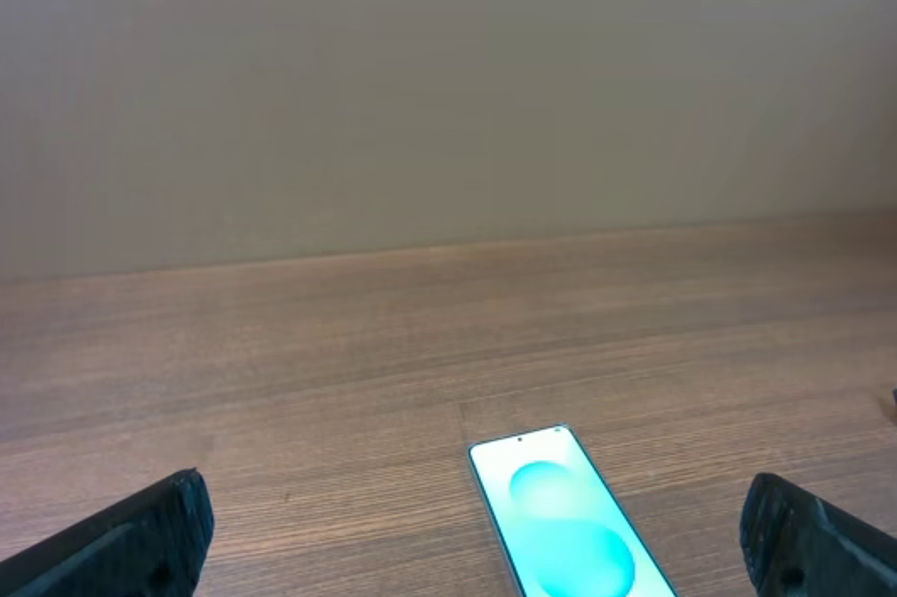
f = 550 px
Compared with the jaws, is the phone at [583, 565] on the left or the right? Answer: right
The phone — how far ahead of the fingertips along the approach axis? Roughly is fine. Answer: roughly 0.12 m
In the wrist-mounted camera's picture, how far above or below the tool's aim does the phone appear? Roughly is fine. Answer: 0.16 m down
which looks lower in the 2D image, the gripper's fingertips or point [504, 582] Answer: point [504, 582]
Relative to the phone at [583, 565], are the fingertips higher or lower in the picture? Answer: higher
